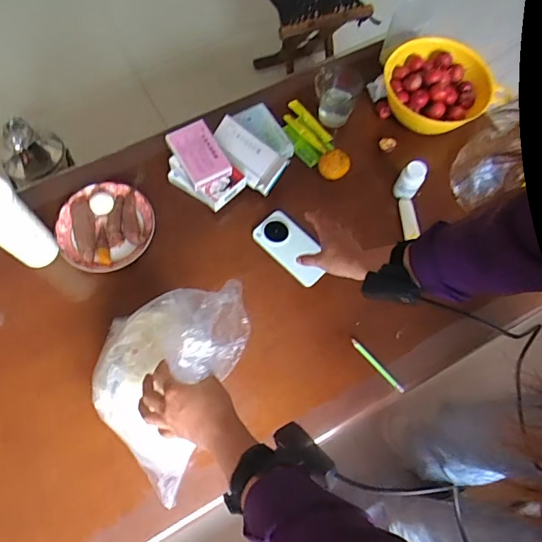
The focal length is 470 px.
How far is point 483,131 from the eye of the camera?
2.655ft

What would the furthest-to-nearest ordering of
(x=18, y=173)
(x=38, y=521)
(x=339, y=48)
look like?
(x=339, y=48)
(x=18, y=173)
(x=38, y=521)

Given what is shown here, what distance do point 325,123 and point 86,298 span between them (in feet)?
1.75

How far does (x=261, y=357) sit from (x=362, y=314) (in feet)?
0.59

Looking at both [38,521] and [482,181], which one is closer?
[38,521]

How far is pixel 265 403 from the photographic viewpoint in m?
0.72

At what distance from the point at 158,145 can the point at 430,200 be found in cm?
49.9

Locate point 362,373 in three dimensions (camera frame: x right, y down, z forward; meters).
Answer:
(0.145, 0.162, 0.739)

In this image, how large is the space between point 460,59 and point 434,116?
11.3 cm

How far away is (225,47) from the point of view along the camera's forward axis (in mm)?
1497

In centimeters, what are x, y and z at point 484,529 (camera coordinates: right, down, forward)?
(25.9, 31.2, 56.3)

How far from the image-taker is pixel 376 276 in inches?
21.20

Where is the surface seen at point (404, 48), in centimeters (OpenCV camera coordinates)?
(23.1, -38.7, 80.9)

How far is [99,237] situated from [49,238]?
7.9 cm

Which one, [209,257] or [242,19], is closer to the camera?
[209,257]

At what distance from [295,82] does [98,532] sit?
823 mm

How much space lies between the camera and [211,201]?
0.79 metres

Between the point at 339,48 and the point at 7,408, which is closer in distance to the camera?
the point at 7,408

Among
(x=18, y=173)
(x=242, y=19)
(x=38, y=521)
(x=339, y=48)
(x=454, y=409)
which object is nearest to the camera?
(x=38, y=521)

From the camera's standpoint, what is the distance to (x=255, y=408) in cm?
71.7

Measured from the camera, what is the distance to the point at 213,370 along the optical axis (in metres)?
0.47

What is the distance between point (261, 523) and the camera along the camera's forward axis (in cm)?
35.1

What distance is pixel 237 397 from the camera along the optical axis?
2.355ft
